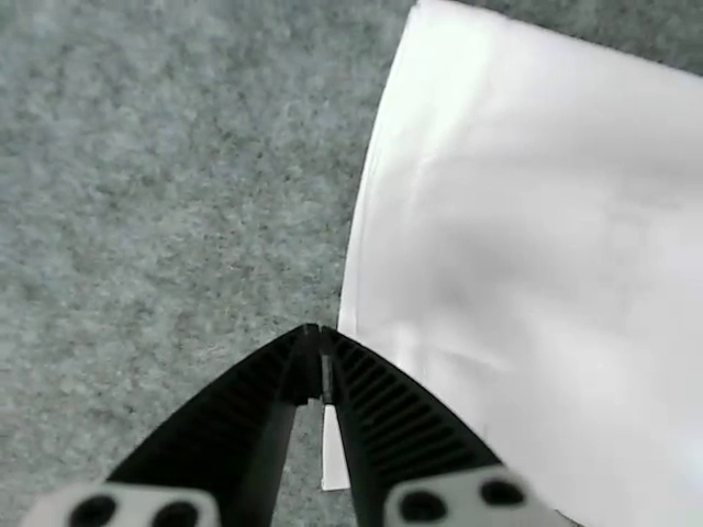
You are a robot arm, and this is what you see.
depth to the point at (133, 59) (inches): 4.5
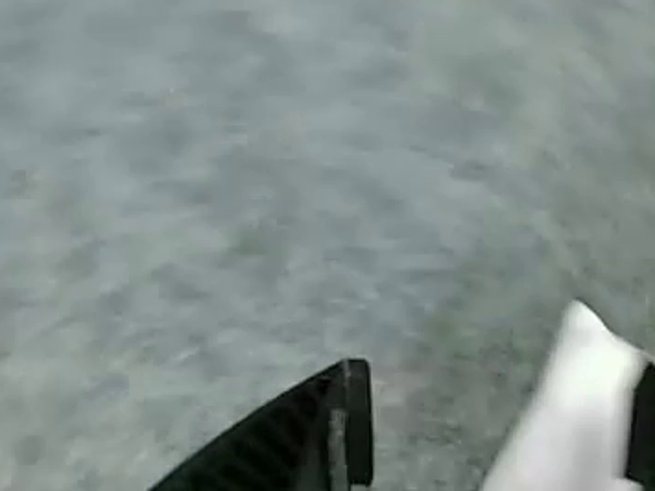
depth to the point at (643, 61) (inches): 6.1
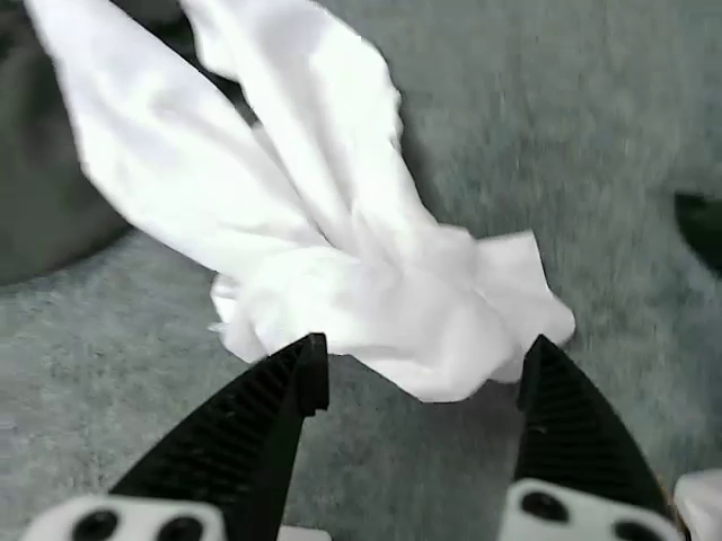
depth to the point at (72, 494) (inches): 10.7
